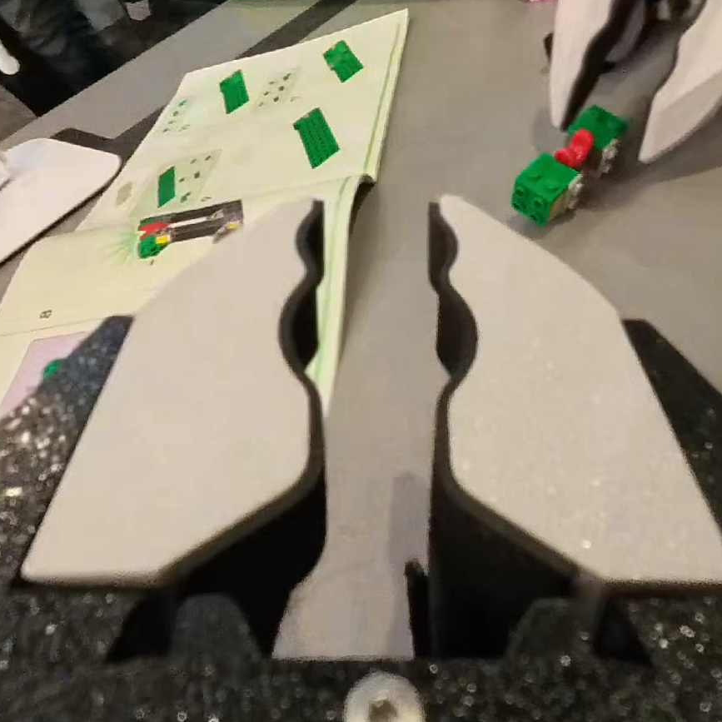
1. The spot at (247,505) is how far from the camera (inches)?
Its depth is about 2.9 in.
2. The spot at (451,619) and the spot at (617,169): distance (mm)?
It comes to 177 mm.
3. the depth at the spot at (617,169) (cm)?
Close to 25.1 cm.
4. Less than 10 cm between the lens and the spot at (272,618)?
nope
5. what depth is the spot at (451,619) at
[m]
0.167 m, roughly.
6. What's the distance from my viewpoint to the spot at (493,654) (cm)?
Roughly 16.1 cm.
